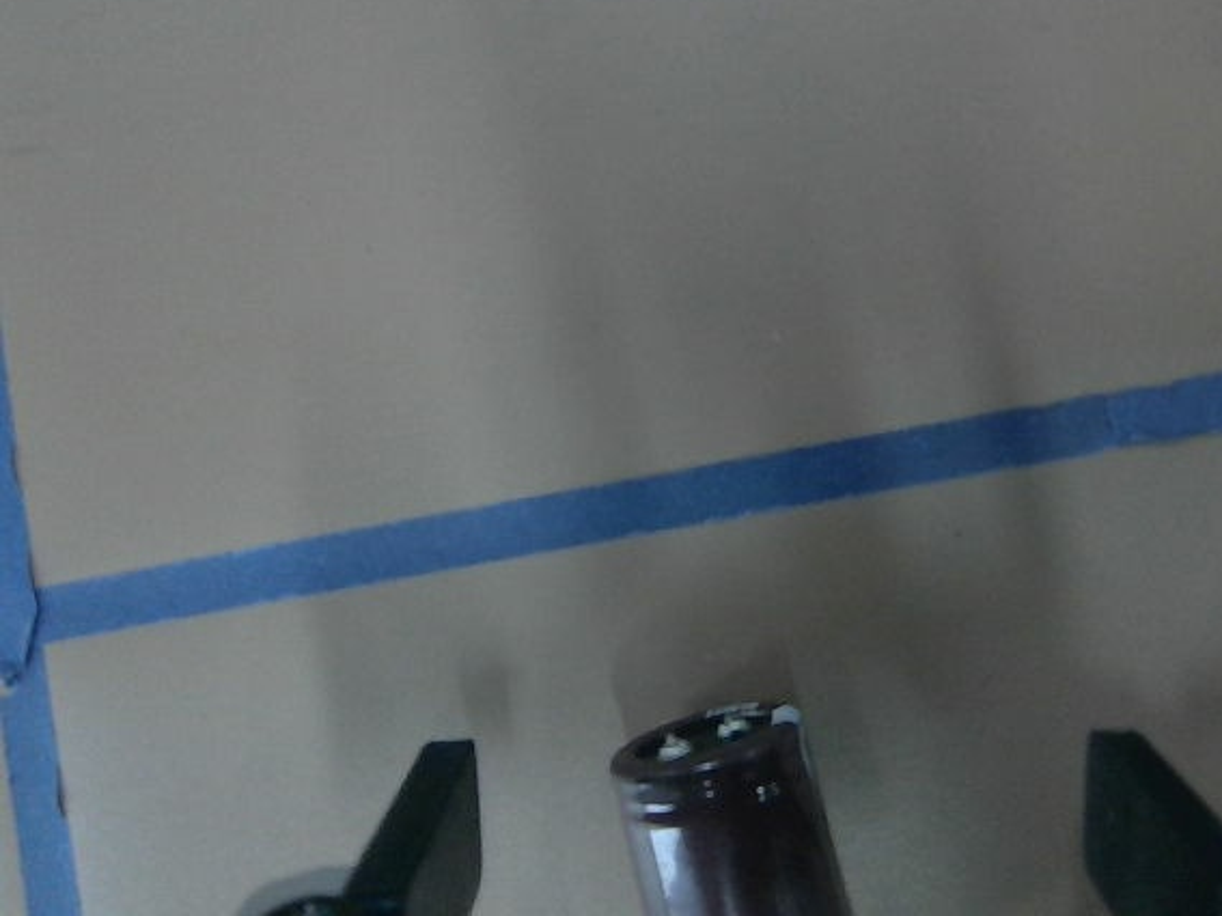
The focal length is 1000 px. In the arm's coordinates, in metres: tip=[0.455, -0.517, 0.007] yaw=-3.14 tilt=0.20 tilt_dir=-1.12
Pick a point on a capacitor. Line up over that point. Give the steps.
Capacitor: pixel (725, 813)
Going straight down, the gripper lands at: (772, 760)
Gap right in the image ≈ -0.007 m
Gap up in the image ≈ -0.002 m
Image right, in the arm's axes = (cos(yaw), sin(yaw)) = (cos(-3.14), sin(-3.14)) = (-1.000, -0.002)
Image up, in the arm's axes = (-sin(yaw), cos(yaw)) = (0.002, -1.000)
Move = gap right × image right + gap up × image up = -0.007 × (-1.000, -0.002) + (-0.002) × (0.002, -1.000) = (0.007, 0.002) m
Target = tip + move = (0.455, -0.517) + (0.007, 0.002) = (0.462, -0.515) m
Length of the move = √(0.007² + 0.002²) = 0.007 m
Lined up before the move (within 0.02 m)? 0.007 < 0.02, so yes
